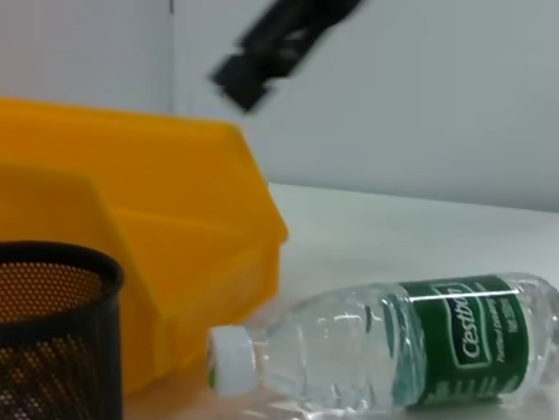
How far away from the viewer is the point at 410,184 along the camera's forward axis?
825 millimetres

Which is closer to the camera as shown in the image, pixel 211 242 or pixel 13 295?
pixel 13 295

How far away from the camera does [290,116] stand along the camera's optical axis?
2.751 ft

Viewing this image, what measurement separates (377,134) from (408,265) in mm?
219

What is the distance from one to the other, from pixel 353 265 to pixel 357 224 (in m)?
0.101

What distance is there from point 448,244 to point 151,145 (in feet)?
0.915

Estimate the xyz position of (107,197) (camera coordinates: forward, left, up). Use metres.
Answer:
(0.529, 0.106, 0.008)

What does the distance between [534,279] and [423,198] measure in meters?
0.390

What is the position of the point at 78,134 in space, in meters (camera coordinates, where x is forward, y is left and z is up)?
(0.526, 0.123, 0.046)

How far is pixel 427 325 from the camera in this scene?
39.9 cm

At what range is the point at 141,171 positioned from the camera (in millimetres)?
515

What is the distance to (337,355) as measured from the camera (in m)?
0.392

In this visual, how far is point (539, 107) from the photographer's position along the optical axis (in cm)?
77.7

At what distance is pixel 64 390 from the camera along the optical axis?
287 millimetres

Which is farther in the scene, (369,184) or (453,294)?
(369,184)

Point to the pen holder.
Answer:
[0, 386]

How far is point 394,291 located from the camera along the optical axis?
410 mm

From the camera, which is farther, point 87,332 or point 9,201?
point 9,201
